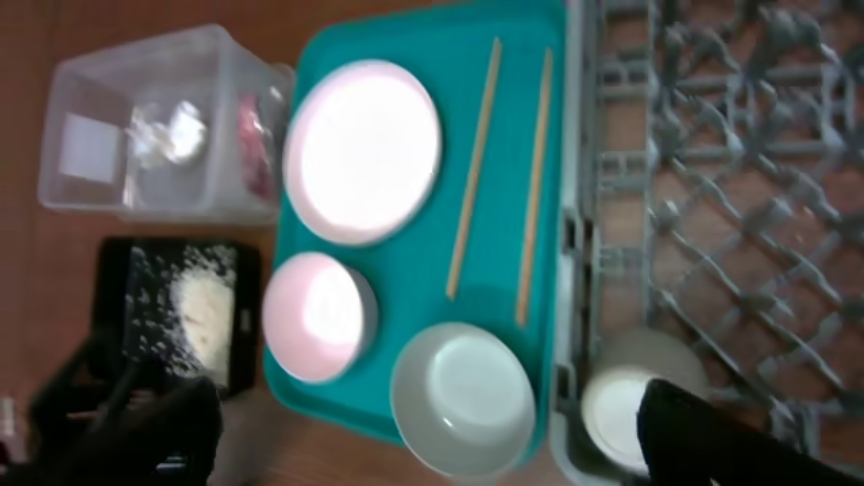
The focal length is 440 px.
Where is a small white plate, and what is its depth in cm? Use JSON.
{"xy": [361, 157], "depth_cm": 45.4}
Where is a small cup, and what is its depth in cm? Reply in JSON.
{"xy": [645, 355], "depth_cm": 25.3}
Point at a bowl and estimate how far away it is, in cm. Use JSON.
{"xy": [319, 315], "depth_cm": 45.9}
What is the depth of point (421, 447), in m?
0.359
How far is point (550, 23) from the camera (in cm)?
38.1
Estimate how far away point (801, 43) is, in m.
0.301
